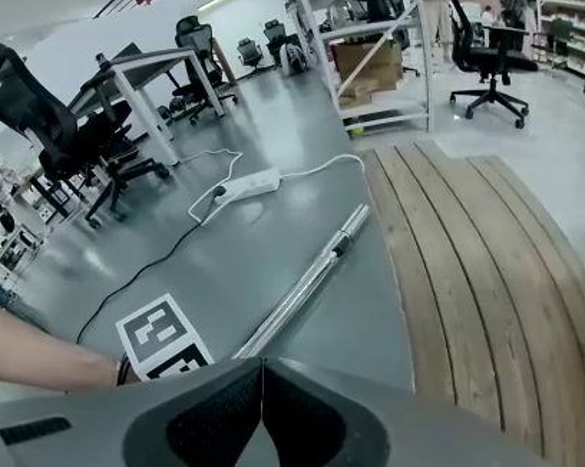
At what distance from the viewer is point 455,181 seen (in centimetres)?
64.2

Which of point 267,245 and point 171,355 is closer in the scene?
point 171,355

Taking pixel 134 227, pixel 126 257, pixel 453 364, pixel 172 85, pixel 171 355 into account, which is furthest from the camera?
pixel 172 85

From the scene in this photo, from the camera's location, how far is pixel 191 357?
16.1cm

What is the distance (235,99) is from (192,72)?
2.080ft

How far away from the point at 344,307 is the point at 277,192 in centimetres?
40.8

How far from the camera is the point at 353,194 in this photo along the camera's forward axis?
1.833ft

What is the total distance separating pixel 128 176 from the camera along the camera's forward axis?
1126 mm

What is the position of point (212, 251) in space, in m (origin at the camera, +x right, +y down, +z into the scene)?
(-0.215, 0.047, 0.560)

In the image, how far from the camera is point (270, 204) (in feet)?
2.059

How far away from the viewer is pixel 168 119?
147.06 inches

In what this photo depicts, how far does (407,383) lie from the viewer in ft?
0.838

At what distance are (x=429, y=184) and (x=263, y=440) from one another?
2.601ft

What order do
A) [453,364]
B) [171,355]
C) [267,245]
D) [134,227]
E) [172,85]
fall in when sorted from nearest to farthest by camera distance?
[171,355] → [453,364] → [267,245] → [134,227] → [172,85]

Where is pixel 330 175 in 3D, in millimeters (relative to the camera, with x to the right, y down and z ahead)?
(114, -172, 643)

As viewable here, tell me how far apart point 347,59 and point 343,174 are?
4.420ft

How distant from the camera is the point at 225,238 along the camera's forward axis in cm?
58.4

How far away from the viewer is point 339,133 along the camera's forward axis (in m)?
0.829

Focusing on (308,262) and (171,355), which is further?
(308,262)

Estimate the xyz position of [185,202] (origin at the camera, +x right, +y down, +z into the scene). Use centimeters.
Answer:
(-43.4, -13.3, 82.6)

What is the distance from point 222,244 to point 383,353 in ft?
1.493

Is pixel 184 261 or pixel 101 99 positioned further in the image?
pixel 101 99

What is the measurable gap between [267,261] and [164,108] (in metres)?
4.754
